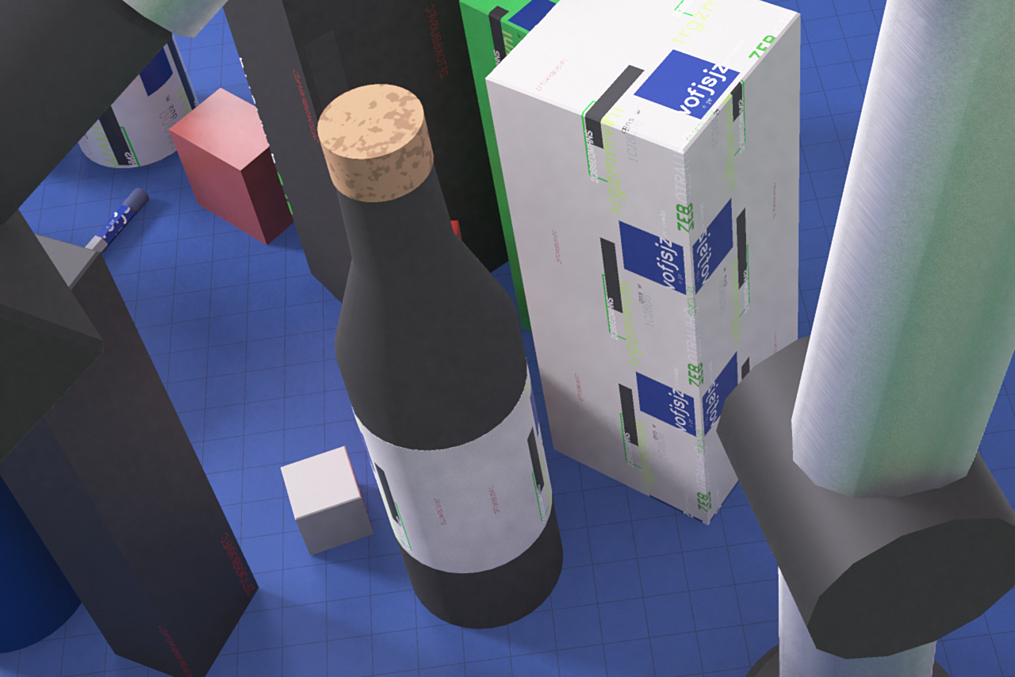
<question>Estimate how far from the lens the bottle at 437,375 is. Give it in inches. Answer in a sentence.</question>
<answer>It's 19.9 inches away.</answer>
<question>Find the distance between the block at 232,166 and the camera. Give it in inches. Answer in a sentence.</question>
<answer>It's about 28.5 inches away.</answer>
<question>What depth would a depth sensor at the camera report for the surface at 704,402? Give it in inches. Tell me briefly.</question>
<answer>Roughly 22.6 inches.</answer>
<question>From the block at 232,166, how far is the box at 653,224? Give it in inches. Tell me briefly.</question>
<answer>Roughly 10.7 inches in a straight line.</answer>
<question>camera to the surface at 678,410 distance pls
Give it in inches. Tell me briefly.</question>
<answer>About 23.0 inches.</answer>
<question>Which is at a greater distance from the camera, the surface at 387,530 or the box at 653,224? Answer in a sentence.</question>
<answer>The more distant is the surface at 387,530.</answer>
